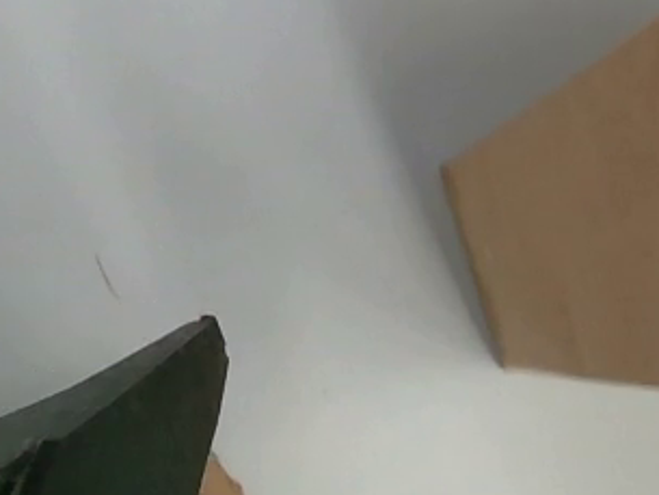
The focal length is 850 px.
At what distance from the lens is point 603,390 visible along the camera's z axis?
0.472m

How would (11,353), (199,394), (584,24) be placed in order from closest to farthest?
(199,394) → (11,353) → (584,24)

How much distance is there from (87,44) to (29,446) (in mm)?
390

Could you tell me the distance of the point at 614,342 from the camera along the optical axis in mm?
317

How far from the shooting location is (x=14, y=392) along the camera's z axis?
0.431 meters

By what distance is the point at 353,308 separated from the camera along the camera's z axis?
458 millimetres

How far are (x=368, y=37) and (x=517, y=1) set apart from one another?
0.095 m

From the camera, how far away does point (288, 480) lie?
443 mm

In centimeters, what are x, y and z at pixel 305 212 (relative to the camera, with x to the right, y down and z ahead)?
(-1.1, -1.9, 46.0)

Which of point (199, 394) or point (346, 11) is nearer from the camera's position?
point (199, 394)

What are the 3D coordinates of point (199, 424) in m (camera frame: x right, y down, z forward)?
(-0.020, 0.029, 0.143)

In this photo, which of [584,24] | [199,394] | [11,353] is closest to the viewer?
[199,394]

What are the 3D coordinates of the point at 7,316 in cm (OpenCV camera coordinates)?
(-15.1, 3.3, 43.5)

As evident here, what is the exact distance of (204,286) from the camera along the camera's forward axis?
44.8 centimetres

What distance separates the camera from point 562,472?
0.464m

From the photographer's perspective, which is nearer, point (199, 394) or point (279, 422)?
point (199, 394)

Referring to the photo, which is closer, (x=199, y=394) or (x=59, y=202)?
(x=199, y=394)

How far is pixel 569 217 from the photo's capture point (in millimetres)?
330

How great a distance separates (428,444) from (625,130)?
9.31 inches

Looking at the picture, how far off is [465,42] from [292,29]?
99 mm

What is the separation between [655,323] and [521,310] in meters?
0.129

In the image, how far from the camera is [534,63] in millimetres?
489

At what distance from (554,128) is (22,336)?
0.892 ft
